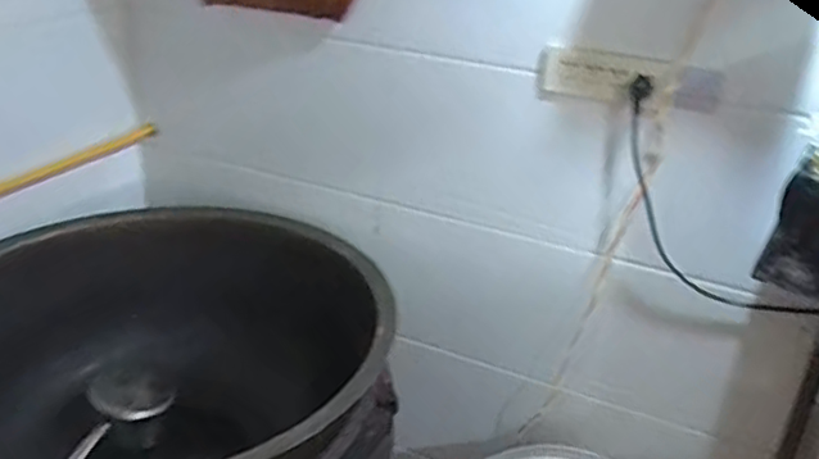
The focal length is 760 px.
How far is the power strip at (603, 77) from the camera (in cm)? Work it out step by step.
Endpoints: (538, 63), (661, 83)
Real size ≈ 20.1 cm
Apparent size = √((661 − 538)² + (83 − 63)²) = 125 px
Distance from the camera = focal length × real size / apparent size = 760 × 20.1 / 125 = 122.2 cm
